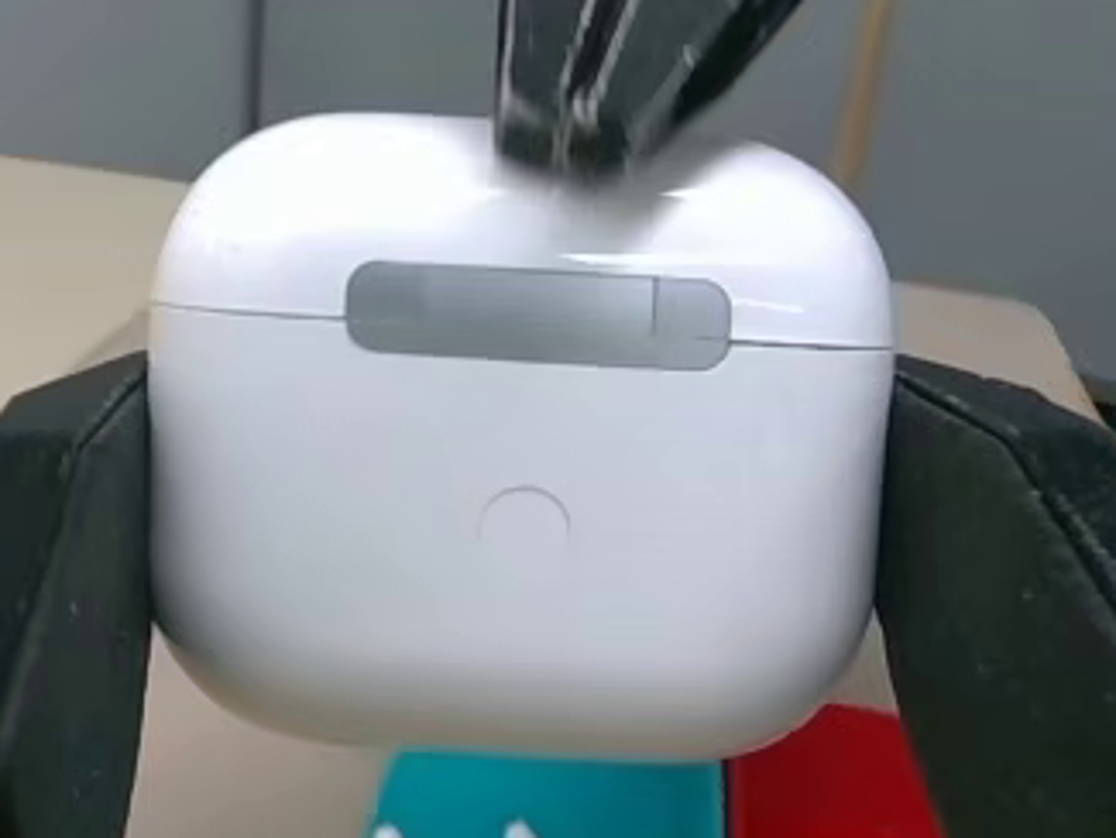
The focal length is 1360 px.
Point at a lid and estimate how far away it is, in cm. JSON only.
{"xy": [327, 197], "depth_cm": 9.0}
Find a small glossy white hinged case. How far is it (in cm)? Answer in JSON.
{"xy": [520, 448], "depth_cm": 8.8}
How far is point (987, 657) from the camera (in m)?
0.077
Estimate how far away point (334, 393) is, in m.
0.089
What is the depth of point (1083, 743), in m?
0.066
